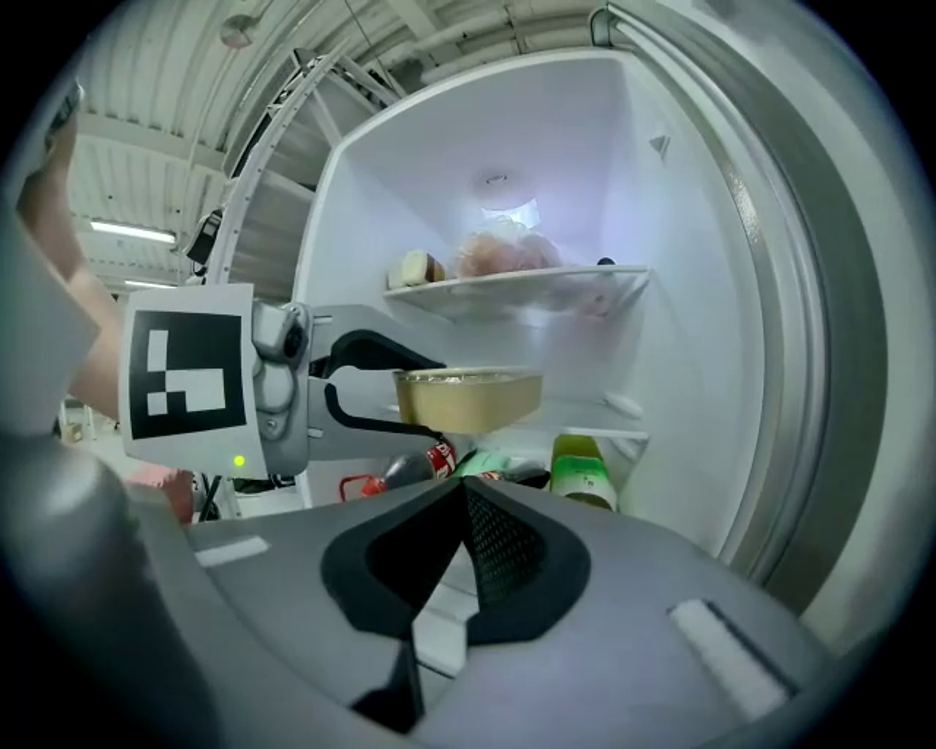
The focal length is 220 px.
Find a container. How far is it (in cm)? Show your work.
Position in the image: (468, 395)
Endpoints: (469, 369), (469, 433)
Size in pixels = 433 − 369 = 64 px
Actual size ≈ 4.6 cm
Depth = focal length × actual size ÷ size in pixels = 220 × 4.6 ÷ 64 = 15.8 cm
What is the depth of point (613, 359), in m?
0.391
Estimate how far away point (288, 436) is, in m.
0.106
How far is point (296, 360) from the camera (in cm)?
10.8
